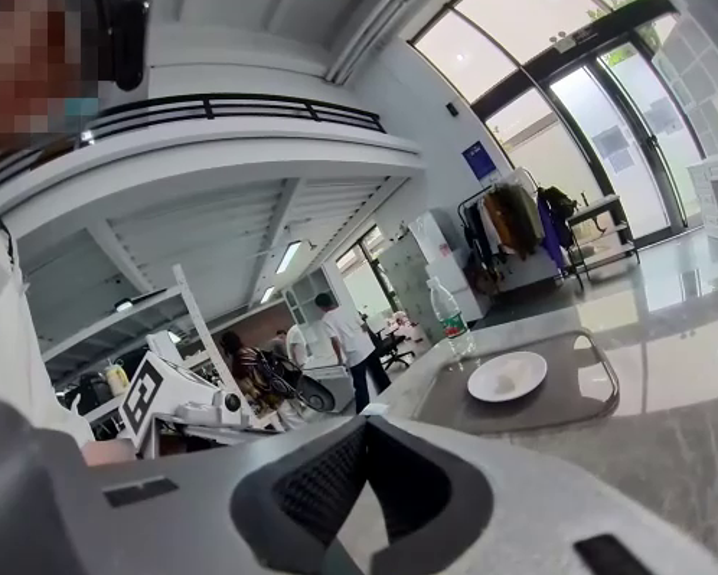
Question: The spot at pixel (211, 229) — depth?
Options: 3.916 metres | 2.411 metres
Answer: 2.411 metres

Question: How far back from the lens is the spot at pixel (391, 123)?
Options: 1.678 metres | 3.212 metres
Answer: 3.212 metres

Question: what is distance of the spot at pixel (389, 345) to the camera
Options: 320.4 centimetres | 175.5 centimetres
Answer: 320.4 centimetres

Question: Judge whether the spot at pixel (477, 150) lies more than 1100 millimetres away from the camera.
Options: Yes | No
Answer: Yes

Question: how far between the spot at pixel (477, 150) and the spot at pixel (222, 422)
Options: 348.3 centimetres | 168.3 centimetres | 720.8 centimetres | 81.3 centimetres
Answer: 348.3 centimetres

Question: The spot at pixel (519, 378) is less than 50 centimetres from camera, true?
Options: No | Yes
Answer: Yes

